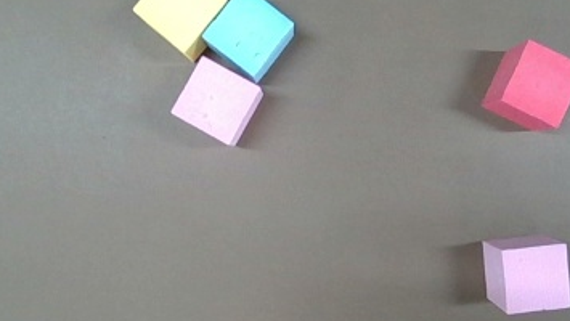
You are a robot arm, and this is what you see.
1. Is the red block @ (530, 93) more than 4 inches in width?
Nope
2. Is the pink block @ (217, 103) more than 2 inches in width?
Yep
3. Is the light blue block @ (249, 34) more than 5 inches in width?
Nope
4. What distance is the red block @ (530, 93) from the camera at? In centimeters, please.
Approx. 56.4 centimeters
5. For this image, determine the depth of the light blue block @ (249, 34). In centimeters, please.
Approx. 56.1 centimeters
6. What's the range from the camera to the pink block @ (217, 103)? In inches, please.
Approx. 22.1 inches
